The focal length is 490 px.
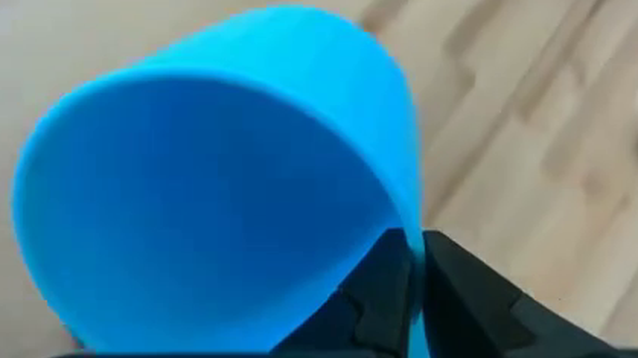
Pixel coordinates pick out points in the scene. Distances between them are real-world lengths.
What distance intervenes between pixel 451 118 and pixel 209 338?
321mm

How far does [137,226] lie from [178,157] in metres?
0.02

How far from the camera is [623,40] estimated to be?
44.2cm

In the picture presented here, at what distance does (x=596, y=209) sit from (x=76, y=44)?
0.44 meters

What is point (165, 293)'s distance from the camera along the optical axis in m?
0.13

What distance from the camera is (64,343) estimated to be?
0.34m

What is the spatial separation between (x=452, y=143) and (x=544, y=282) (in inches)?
5.57

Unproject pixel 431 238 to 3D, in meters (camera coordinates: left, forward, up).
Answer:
(-0.023, 0.098, -0.012)

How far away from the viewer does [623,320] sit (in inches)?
16.20

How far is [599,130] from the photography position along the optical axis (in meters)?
0.43

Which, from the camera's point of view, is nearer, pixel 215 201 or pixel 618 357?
pixel 618 357

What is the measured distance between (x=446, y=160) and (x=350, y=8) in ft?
0.49

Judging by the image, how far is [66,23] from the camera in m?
0.36

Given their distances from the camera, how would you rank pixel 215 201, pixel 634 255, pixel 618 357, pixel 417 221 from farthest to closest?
pixel 634 255 > pixel 215 201 > pixel 417 221 > pixel 618 357

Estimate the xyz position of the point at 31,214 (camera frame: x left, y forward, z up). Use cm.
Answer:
(5.8, 10.7, -0.7)

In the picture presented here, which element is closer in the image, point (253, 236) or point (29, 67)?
point (253, 236)

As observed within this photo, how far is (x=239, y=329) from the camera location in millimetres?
136

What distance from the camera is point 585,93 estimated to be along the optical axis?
429 millimetres

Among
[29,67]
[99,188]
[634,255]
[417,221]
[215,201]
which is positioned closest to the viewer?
[417,221]

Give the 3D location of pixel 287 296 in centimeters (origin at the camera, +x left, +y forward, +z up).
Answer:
(0.9, 14.9, -3.5)

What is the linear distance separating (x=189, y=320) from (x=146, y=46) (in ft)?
0.95

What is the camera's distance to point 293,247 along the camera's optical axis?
0.16m

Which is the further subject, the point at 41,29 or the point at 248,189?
the point at 41,29
